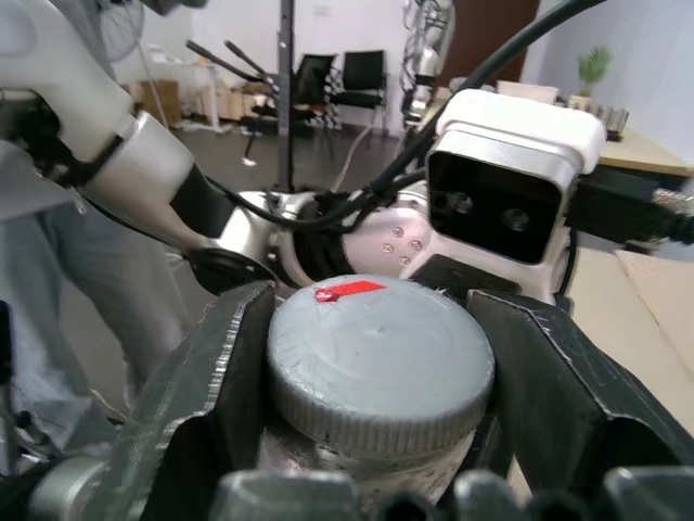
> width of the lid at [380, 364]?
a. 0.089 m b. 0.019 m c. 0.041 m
c
